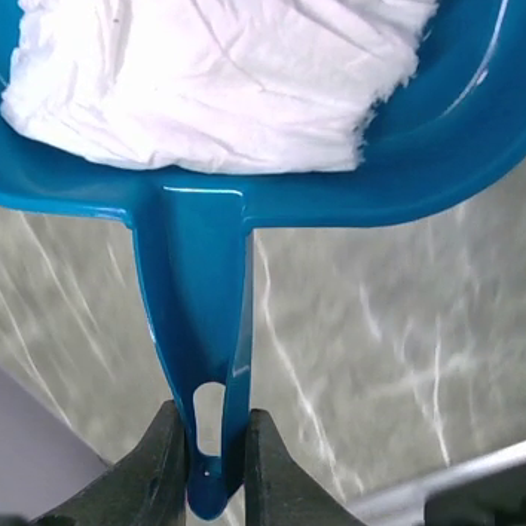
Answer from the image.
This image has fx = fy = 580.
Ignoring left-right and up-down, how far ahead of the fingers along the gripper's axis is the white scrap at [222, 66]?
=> 0.013m
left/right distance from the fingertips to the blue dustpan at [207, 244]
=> left by 0.002m
